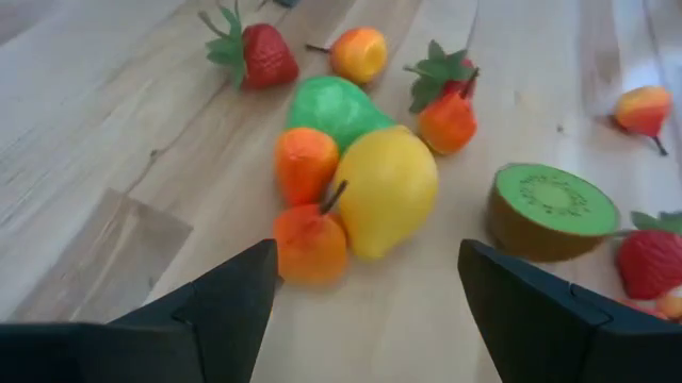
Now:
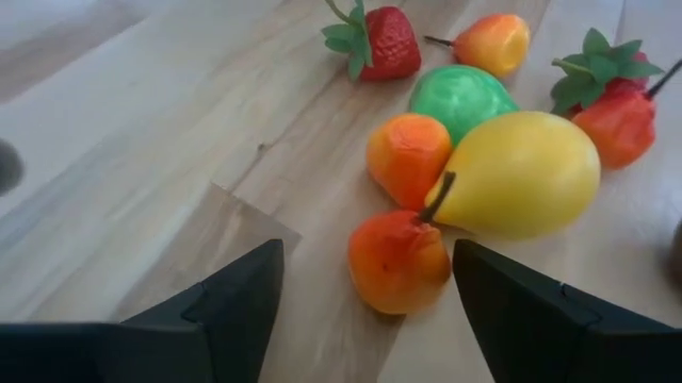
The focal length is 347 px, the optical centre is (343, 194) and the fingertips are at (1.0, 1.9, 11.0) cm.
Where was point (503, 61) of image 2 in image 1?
[363, 69]
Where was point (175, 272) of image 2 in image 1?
[74, 272]
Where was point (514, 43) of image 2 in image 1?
[371, 53]
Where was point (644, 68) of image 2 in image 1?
[467, 72]
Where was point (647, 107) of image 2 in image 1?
[464, 105]
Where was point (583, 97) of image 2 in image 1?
[429, 96]
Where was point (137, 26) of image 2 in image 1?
[26, 34]
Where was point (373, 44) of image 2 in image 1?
[248, 58]
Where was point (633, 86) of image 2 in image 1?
[459, 87]
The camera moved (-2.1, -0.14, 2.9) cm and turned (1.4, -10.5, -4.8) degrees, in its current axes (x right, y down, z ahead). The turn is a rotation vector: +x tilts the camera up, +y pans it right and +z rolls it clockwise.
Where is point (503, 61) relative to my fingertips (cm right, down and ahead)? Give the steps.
Same point in image 1: (363, 69)
Lens distortion: small
Without the rotation = (363, 69) rotated by (-1.4, 10.5, 4.8) degrees = (438, 80)
Parallax in x = 438 − 503 = -65 px
Pixels from centre = 438 − 343 = 95 px
Depth = (focal length × move right − pixels from centre × move ahead) / parallax = (347 × (-2.1) − 95 × 2.9) / (-65) = (-728.7 − 275.5) / (-65) = -1004.2 / (-65) = 15.4 cm
Right of the camera = (x − centre x) × depth / focal length = (503 − 343) × 15.4 / 347 = 7.1 cm
Down from the camera = (y − centre y) × depth / focal length = (61 − 194) × 15.4 / 347 = -5.9 cm
Offset = (right, down, depth) − fingertips = (7.1, -5.9, 15.4) − (1.0, 1.9, 11.0) = (6.1, -7.8, 4.4) cm
Between the fingers? no
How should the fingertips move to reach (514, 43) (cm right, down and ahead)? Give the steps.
Same point in image 1: (371, 53)
Lens distortion: small
Without the rotation = (371, 53) rotated by (-1.4, 10.5, 4.8) degrees = (448, 64)
Parallax in x = 448 − 514 = -66 px
Pixels from centre = 448 − 343 = 105 px
Depth = (focal length × move right − pixels from centre × move ahead) / parallax = (347 × (-2.1) − 105 × 2.9) / (-66) = (-728.7 − 304.5) / (-66) = -1033.2 / (-66) = 15.7 cm
Right of the camera ≈ 7.8 cm
Down from the camera ≈ -6.9 cm
Offset = (right, down, depth) − fingertips = (7.8, -6.9, 15.7) − (1.0, 1.9, 11.0) = (6.8, -8.8, 4.7) cm
Between the fingers? no
